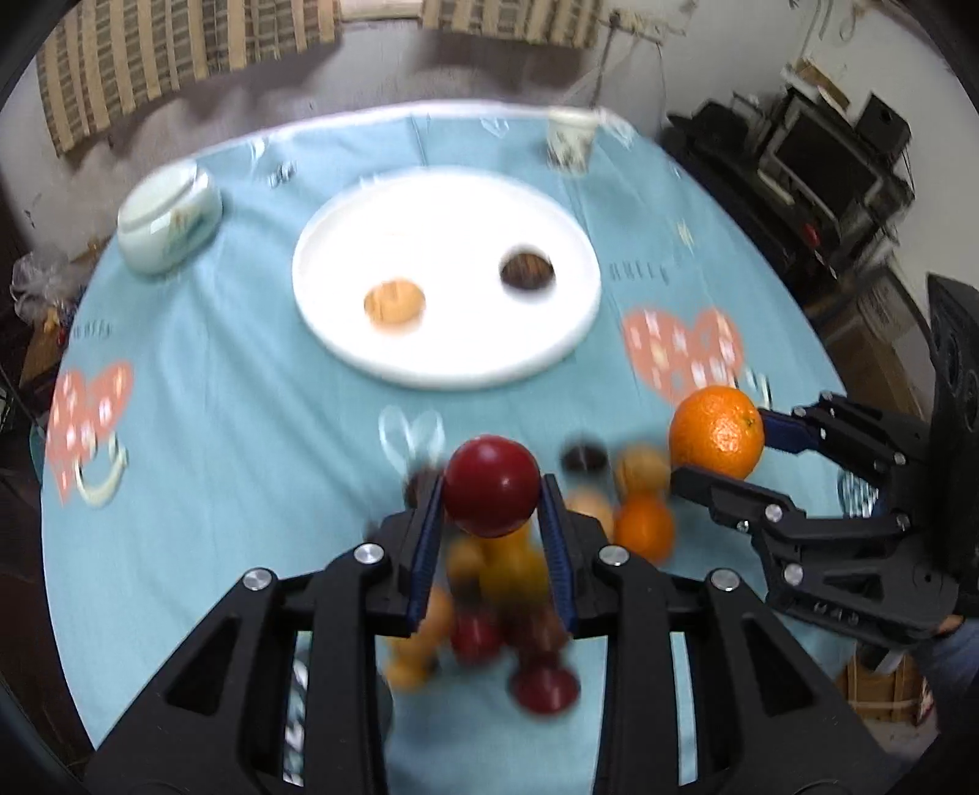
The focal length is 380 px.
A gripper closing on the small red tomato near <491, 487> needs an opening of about 2.9 cm.
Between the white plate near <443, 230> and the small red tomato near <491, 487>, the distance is 29.8 cm.
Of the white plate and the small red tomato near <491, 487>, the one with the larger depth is the white plate.
